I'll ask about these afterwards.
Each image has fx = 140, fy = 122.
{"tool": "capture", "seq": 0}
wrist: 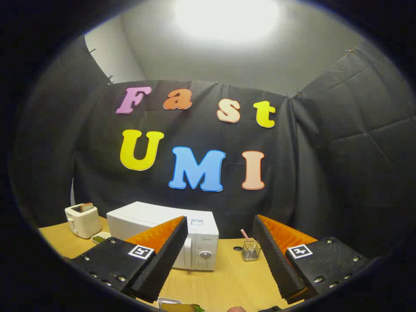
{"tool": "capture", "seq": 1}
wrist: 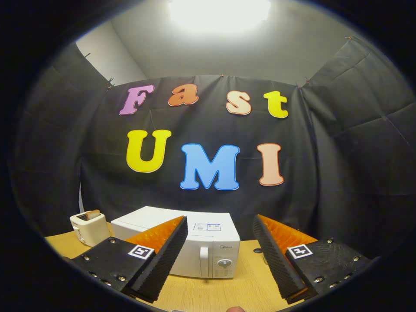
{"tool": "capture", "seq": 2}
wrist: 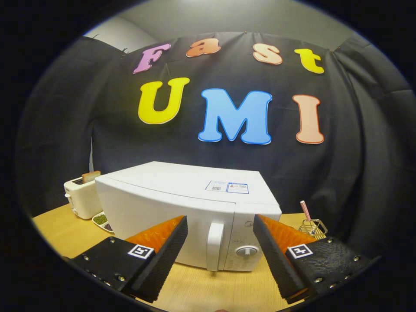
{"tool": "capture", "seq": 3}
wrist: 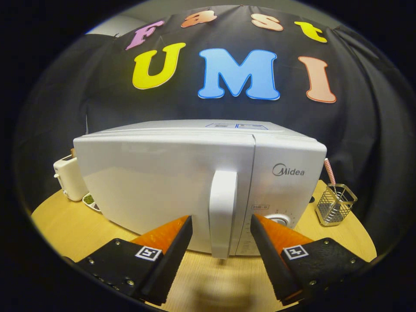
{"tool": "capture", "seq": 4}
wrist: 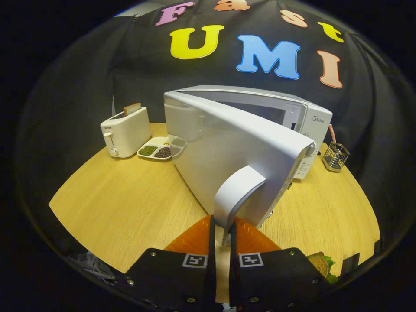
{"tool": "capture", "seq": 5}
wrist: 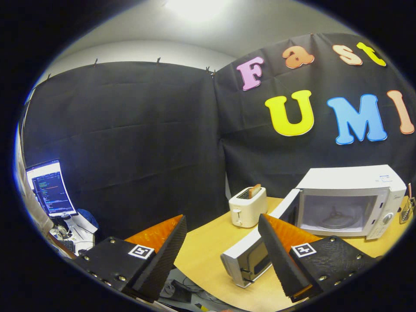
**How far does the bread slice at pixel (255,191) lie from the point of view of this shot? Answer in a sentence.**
The range from the camera to the bread slice at pixel (255,191) is 0.599m.

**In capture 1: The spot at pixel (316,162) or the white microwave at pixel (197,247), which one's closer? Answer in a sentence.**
Between the white microwave at pixel (197,247) and the spot at pixel (316,162), the one more in the foreground is the white microwave at pixel (197,247).

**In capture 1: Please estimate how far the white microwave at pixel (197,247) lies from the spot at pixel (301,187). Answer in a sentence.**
The direct distance between the white microwave at pixel (197,247) and the spot at pixel (301,187) works out to 0.710m.

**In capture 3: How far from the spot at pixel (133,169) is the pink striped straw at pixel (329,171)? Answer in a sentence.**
The real-world distance between the pink striped straw at pixel (329,171) and the spot at pixel (133,169) is approximately 0.407m.

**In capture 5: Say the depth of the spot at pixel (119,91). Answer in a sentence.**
Measured from the camera, the spot at pixel (119,91) is 0.754m away.

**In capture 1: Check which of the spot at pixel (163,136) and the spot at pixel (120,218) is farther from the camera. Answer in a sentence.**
Between the spot at pixel (120,218) and the spot at pixel (163,136), the one that lies farther from the camera is the spot at pixel (163,136).

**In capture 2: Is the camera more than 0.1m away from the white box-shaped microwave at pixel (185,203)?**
Yes.

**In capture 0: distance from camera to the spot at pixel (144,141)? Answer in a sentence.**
The distance between the lens and the spot at pixel (144,141) is 0.919m.

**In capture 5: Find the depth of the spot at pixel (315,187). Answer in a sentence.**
Along the camera's viewing axis, the spot at pixel (315,187) is 0.316m out.

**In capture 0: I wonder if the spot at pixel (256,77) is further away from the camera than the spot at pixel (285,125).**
Yes.

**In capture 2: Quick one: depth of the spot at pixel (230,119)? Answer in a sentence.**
The z-distance from the camera to the spot at pixel (230,119) is 0.643m.

